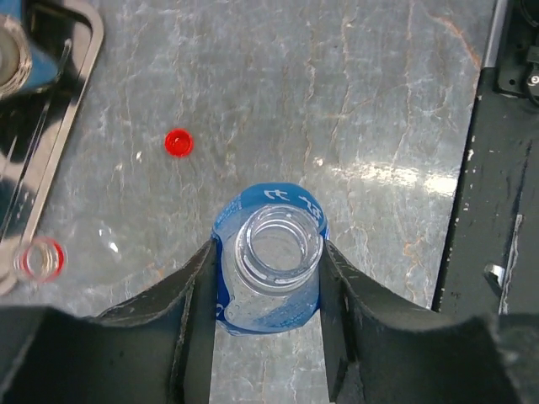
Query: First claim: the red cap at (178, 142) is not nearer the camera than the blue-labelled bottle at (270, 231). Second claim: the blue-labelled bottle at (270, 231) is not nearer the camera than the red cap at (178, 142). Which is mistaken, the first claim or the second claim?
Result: the second claim
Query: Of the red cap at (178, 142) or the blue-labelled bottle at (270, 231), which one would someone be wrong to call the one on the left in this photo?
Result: the blue-labelled bottle
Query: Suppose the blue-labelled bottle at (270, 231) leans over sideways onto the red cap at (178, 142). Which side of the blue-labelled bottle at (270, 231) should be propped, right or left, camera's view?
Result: left
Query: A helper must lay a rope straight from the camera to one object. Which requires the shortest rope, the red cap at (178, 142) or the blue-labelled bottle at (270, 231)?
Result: the blue-labelled bottle
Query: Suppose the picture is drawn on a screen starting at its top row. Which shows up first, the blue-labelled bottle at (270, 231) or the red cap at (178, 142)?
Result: the red cap
